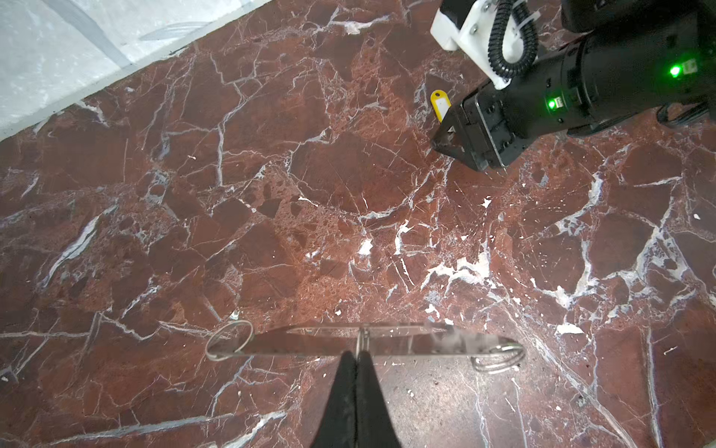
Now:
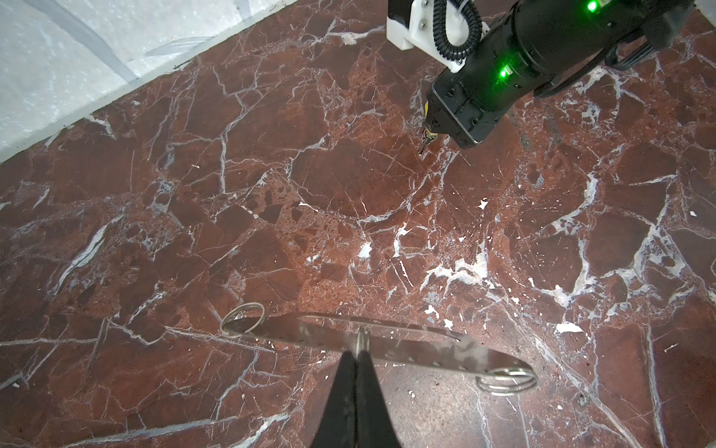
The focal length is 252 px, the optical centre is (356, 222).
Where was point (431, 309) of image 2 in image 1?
[431, 308]
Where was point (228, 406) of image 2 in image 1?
[224, 403]
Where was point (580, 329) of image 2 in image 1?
[580, 331]
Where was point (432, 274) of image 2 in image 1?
[433, 273]
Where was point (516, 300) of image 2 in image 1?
[517, 301]
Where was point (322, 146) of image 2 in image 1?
[323, 139]
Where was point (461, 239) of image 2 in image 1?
[463, 237]
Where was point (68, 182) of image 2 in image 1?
[58, 170]
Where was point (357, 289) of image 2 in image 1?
[357, 286]
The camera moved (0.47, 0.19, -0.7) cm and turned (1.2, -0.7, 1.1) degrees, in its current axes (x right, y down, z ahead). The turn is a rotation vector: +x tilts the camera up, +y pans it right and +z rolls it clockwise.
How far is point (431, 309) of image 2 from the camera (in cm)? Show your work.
Same point in image 1: (431, 308)
Lens distortion: small
Corrected for the turn = (431, 308) rotated by (-1.2, 0.7, -1.1) degrees = (437, 313)
Disparity in x = 437 − 431 = 6 px, too small to triangulate
Depth by eye ≈ 29.6 cm
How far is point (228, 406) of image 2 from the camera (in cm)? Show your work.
Same point in image 1: (224, 403)
Lens distortion: small, but non-square pixels can throw off triangulation
Depth by eye ≈ 28.9 cm
